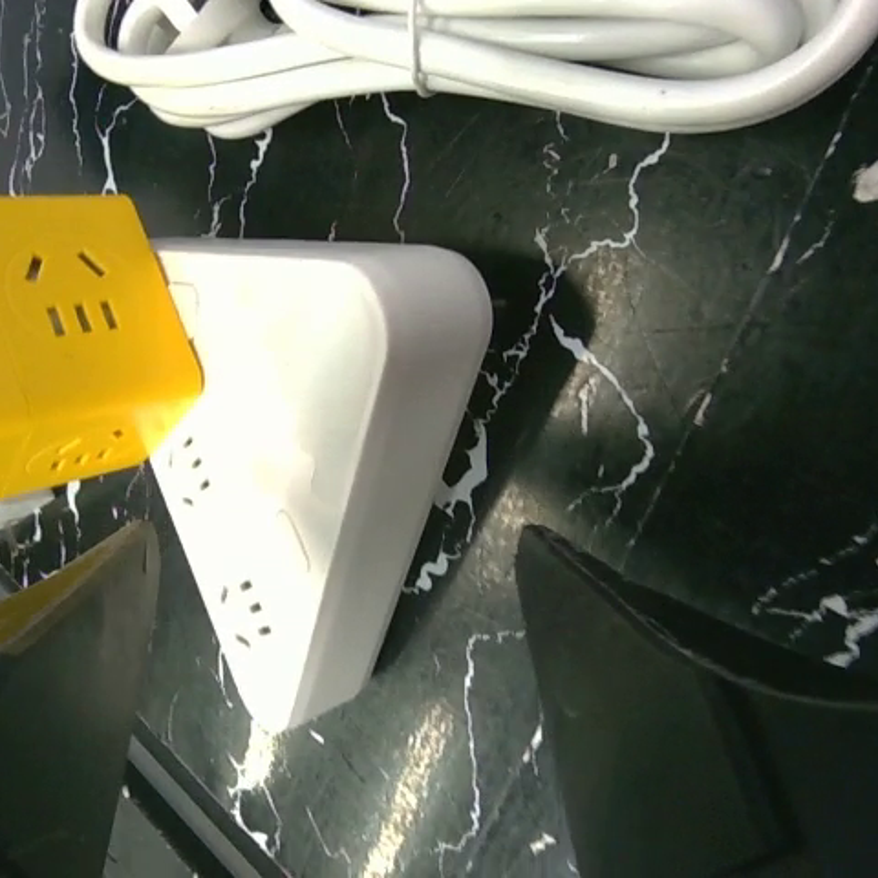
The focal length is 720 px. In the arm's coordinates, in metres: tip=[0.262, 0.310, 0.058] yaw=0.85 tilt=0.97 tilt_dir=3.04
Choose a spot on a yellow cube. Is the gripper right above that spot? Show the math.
Yellow cube: at (41, 364)
Where the gripper would land: (364, 532)
Gap right in the image ≈ -0.059 m
Gap up in the image ≈ 0.036 m
Image right, in the arm's axes = (cos(yaw), sin(yaw)) = (cos(0.85), sin(0.85)) = (0.660, 0.751)
Image up, in the arm's axes = (-sin(yaw), cos(yaw)) = (-0.751, 0.660)
Move = gap right × image right + gap up × image up = -0.059 × (0.660, 0.751) + 0.036 × (-0.751, 0.660) = (-0.066, -0.021) m
Goal = tip + move = (0.262, 0.310) + (-0.066, -0.021) = (0.196, 0.289) m
Length of the move = √((-0.066)² + (-0.021)²) = 0.069 m
Lined up (within 0.02 m)? 0.069 ≥ 0.02, so no
